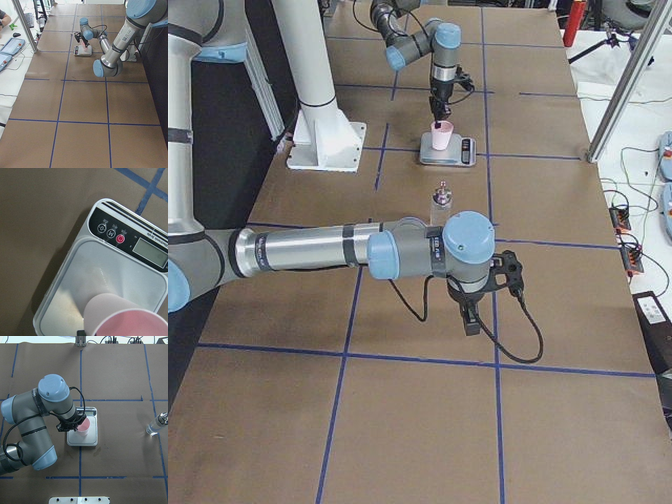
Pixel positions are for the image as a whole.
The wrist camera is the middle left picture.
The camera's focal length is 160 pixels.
Q: Distance between the scale located at (103, 280) and the surface at (33, 297) please
Use inches.
A: 4.1 inches
Q: The scale located at (103, 280) — depth, in inches?
A: 8.3 inches
Q: Camera-to-surface at (66, 231) range, in inches?
A: 9.0 inches
Q: For the log: distance between the surface at (63, 273) and the surface at (64, 287), in inches?
A: 0.7 inches
Q: Between the surface at (97, 300) and the surface at (25, 314), how far is it, in inches?
A: 4.5 inches
Q: What's the distance from my viewpoint to the surface at (97, 300), in inches?
A: 7.8 inches
Q: Compare the surface at (25, 314) with the surface at (63, 273): which one is closer to the camera?
A: The surface at (63, 273)
Q: Estimate the distance from the camera to the surface at (159, 239). Use inches.
A: 9.1 inches
